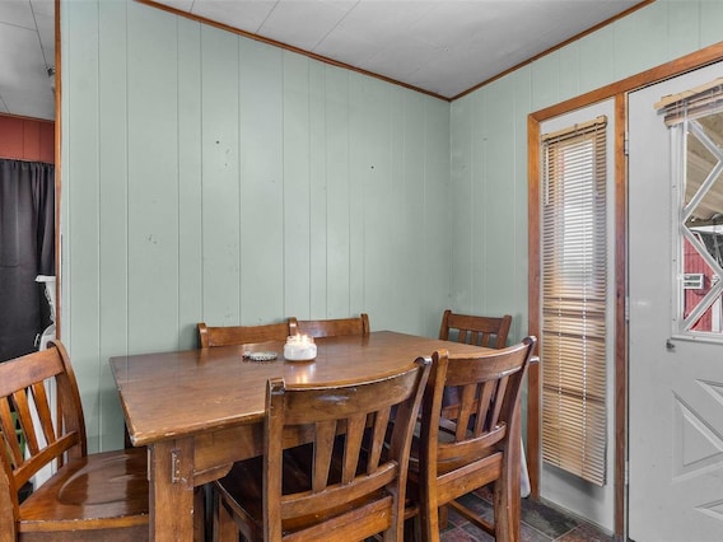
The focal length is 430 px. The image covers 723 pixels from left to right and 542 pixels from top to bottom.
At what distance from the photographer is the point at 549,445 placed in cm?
248

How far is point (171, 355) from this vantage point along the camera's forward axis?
191cm

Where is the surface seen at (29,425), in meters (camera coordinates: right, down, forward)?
(-1.04, 0.48, 1.34)

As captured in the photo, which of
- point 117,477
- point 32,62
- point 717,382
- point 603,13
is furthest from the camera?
point 32,62

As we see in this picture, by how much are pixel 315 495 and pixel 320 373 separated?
1.69 ft

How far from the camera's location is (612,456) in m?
2.19

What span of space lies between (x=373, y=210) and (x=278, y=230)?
700 mm

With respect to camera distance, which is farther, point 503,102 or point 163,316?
point 503,102

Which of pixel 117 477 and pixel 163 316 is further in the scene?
pixel 163 316

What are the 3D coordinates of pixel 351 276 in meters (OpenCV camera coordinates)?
(-0.06, 0.04, 2.74)

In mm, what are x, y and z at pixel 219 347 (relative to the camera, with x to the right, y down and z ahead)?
(-687, 373, 2086)

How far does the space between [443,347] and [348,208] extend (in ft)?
3.67

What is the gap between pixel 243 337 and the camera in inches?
86.4

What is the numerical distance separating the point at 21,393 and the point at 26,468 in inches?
8.8

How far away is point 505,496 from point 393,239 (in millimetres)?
1719

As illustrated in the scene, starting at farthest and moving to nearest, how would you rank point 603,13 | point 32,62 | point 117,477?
point 32,62, point 603,13, point 117,477

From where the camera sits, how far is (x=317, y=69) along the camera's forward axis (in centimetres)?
260

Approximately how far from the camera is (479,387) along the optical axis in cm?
165

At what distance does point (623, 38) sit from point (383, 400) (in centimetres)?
221

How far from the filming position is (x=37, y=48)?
2.41 meters

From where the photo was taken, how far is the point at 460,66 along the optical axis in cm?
273

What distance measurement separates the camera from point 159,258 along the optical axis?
2096mm

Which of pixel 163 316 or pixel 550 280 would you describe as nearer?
pixel 163 316
